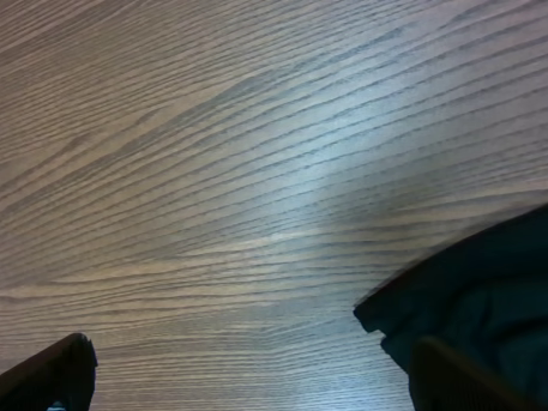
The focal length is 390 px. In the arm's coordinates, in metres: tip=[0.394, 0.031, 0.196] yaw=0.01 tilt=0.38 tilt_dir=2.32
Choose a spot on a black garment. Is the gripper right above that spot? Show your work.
Black garment: at (522, 295)
Spot straight below the gripper: (322, 220)
Error right in the image ≈ 0.129 m
Error up in the image ≈ -0.039 m
Image right, in the arm's axes = (cos(yaw), sin(yaw)) = (cos(0.01), sin(0.01)) = (1.000, 0.010)
Image up, in the arm's axes = (-sin(yaw), cos(yaw)) = (-0.010, 1.000)
Move = error right × image right + error up × image up = 0.129 × (1.000, 0.010) + (-0.039) × (-0.010, 1.000) = (0.129, -0.038) m
Goal = tip + move = (0.394, 0.031) + (0.129, -0.038) = (0.523, -0.007) m
Distance to move = √(0.129² + (-0.038)²) = 0.134 m
Lined up (within 0.02 m)? 0.134 ≥ 0.02, so no
